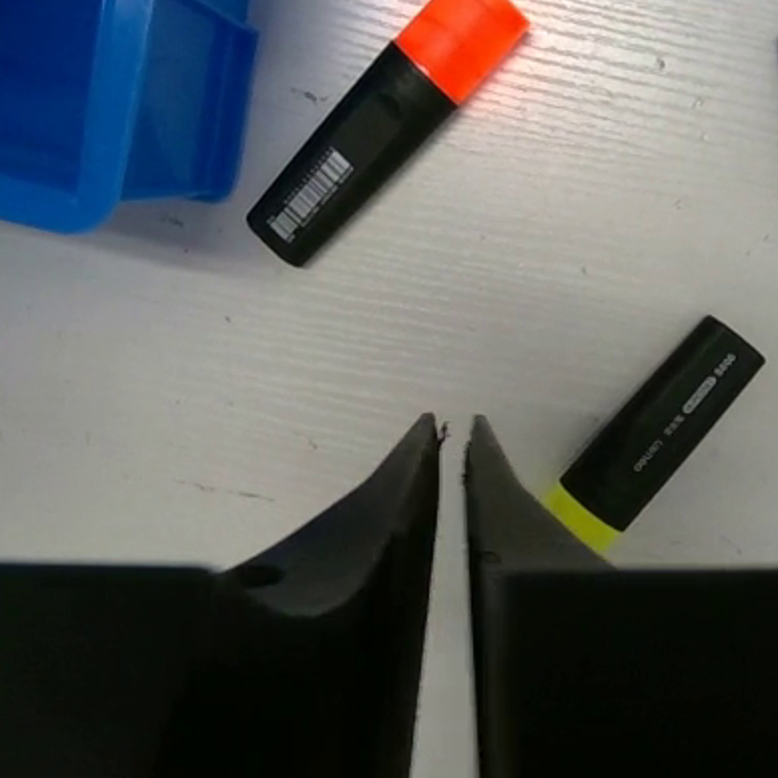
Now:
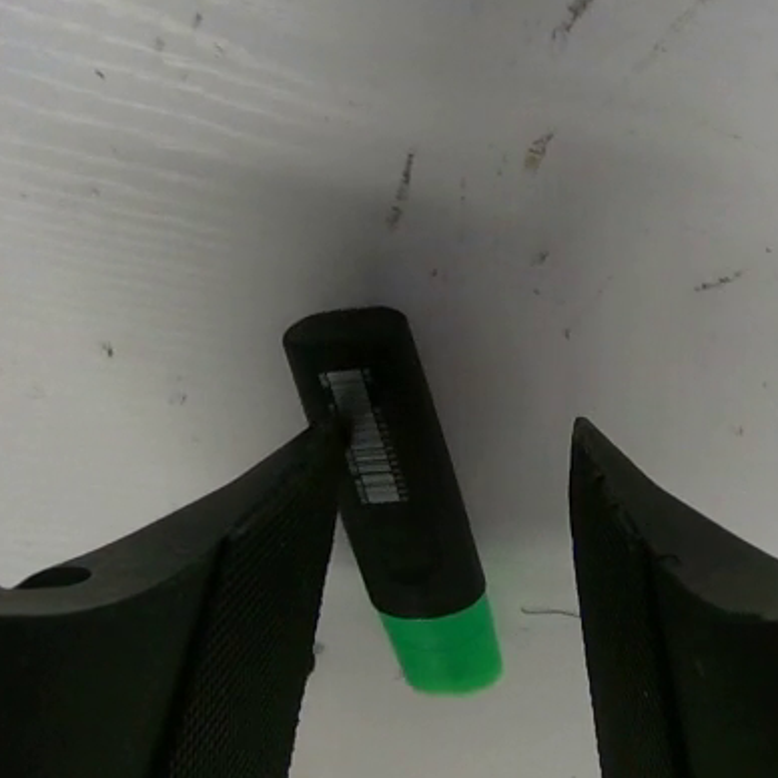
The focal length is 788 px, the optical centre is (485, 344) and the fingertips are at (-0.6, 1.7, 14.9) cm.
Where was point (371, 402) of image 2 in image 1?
out of view
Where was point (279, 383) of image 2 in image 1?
[767, 86]
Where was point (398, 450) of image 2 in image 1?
out of view
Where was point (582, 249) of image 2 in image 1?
out of view
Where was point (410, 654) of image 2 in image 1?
out of view
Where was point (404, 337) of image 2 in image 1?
out of view
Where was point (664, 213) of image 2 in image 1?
out of view
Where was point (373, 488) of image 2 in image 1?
out of view
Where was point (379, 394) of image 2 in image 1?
out of view
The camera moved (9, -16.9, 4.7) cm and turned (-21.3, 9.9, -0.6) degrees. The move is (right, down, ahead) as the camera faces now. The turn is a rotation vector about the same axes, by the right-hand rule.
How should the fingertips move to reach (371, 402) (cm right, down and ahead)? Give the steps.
In image 1: out of view, so can't triangulate
Estimated depth ≈ 14.7 cm
Right of the camera = (x - centre x) · depth / focal length = (371 - 485) · 14.7 / 788 = -2.1 cm
Down from the camera = (y - centre y) · depth / focal length = (402 - 344) · 14.7 / 788 = 1.1 cm
From the fingertips = (right, down, depth) - fingertips = (-2.1, 1.1, 14.7) - (-0.6, 1.7, 14.9) = (-1.5, -0.6, -0.2) cm
Is that point where the fingertips would close? yes
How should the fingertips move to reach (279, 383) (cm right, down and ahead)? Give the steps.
In image 1: (767, 86)
Lens distortion: small
Corrected for the turn = (767, 86) rotated by (21.3, -9.9, 0.6) degrees = (668, -275)
Shift in y = -275 - 383 = -658 px
Pixels from centre = -275 - 344 = -619 px
Depth = (focal length · move down - pixels from centre · move ahead) / shift = (788 · (-16.9) - (-619) · 4.7) / (-658) = (-13317.2 - (-2909.3)) / (-658) = -10407.9 / (-658) = 15.8 cm
Right of the camera = (x - centre x) · depth / focal length = (279 - 485) · 15.8 / 788 = -4.1 cm
Down from the camera = (y - centre y) · depth / focal length = (383 - 344) · 15.8 / 788 = 0.8 cm
From the fingertips = (right, down, depth) - fingertips = (-4.1, 0.8, 15.8) - (-0.6, 1.7, 14.9) = (-3.5, -0.9, 0.9) cm
Is that point where the fingertips would close? maybe
